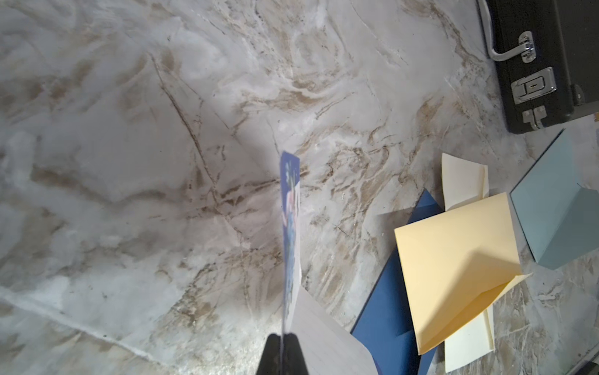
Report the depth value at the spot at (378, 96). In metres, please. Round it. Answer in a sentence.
From the viewpoint of this photo, the spot at (378, 96) is 0.27 metres away.
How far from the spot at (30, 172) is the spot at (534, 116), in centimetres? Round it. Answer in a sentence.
The direct distance between the spot at (534, 116) and the spot at (30, 172) works out to 51 centimetres.
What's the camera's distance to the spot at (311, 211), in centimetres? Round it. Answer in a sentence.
The distance between the lens and the spot at (311, 211) is 22 centimetres.
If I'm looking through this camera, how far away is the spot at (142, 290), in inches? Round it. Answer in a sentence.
The spot at (142, 290) has a depth from the camera of 6 inches.
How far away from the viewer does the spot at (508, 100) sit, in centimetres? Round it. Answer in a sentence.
The estimated depth of the spot at (508, 100) from the camera is 37 centimetres.
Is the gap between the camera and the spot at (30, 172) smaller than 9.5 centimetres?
no
